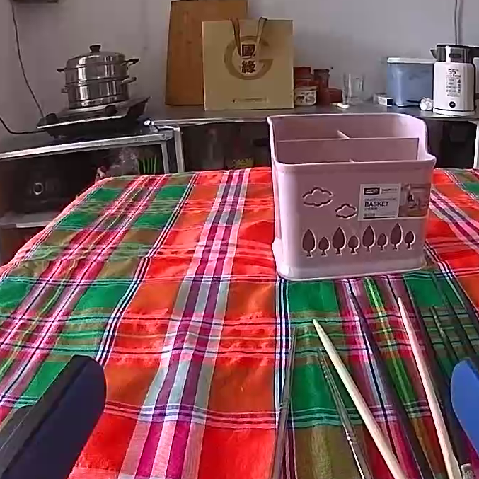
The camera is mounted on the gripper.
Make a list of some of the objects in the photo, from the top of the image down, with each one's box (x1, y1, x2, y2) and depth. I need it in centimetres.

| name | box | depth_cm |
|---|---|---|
| brown paper bag | [202, 18, 294, 110] | 140.7 |
| blue plastic container | [386, 57, 434, 108] | 149.7 |
| gas stove | [37, 97, 149, 138] | 126.0 |
| pink plastic basket | [268, 112, 435, 280] | 37.9 |

